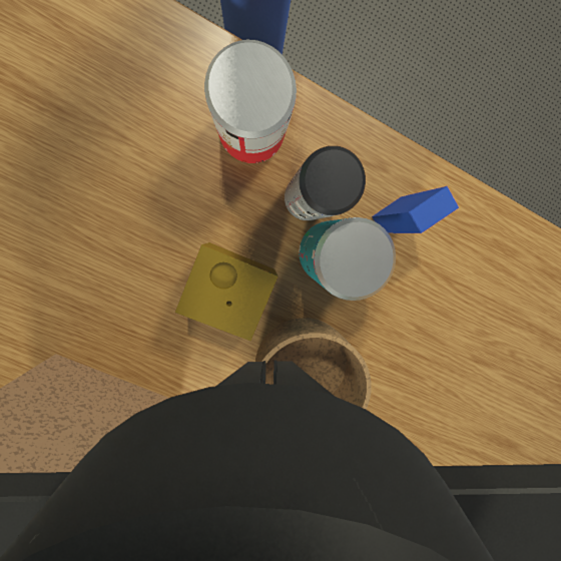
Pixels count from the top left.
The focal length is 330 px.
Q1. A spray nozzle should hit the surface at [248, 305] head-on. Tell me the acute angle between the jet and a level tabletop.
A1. about 90 degrees

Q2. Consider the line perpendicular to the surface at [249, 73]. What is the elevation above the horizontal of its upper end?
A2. about 90 degrees

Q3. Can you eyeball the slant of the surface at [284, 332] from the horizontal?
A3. about 88 degrees

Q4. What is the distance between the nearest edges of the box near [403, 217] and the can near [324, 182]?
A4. about 2.2 inches

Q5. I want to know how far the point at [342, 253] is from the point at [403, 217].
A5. about 3.2 inches

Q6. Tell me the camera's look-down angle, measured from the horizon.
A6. about 80 degrees

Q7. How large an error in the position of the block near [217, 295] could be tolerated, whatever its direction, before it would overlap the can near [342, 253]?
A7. about 1.2 inches

